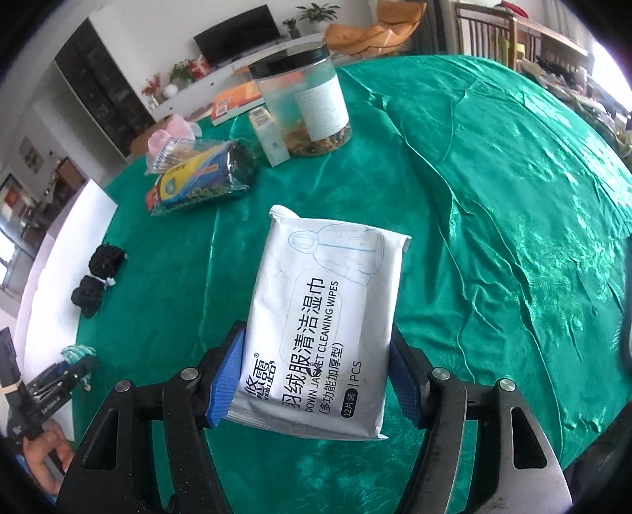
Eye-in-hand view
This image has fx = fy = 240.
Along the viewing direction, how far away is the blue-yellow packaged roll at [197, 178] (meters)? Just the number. 0.216
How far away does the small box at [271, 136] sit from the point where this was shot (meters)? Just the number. 0.220
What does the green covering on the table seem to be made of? It looks like a thin, shiny plastic or similar synthetic sheet.
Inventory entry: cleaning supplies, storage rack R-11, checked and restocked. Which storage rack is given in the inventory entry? Rack R-11
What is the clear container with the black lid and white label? It is a see-through jar with some brownish contents at the bottom.
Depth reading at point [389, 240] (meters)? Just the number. 0.115
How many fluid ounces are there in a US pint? There are 16 US fluid ounces in a US pint.
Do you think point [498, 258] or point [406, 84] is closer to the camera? point [498, 258]
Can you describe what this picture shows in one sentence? A black two-fingered gripper is around a white packet of down jacket cleaning wipes over a table with a shiny green cover, with a jar and other packaged items further back in a living room.
